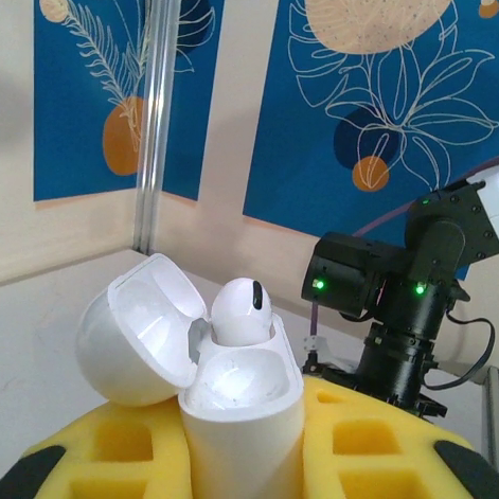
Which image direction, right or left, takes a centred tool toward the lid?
Left.
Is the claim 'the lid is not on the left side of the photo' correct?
No.
